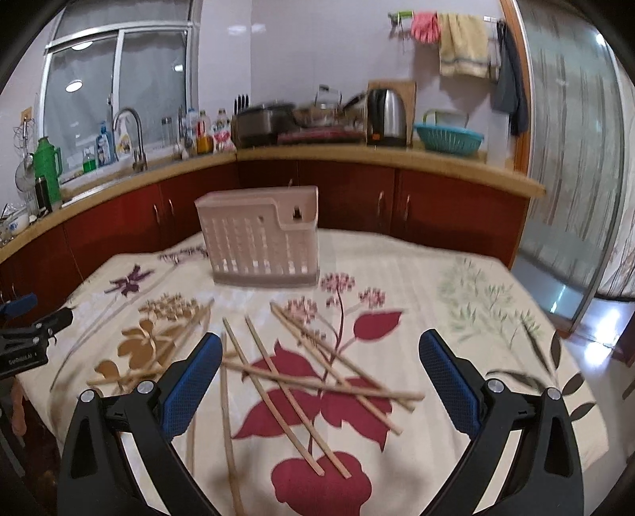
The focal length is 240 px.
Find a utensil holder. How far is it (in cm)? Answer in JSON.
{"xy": [260, 242], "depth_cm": 34.7}
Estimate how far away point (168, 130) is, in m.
1.111
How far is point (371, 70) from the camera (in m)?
0.928
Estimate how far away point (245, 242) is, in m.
0.349
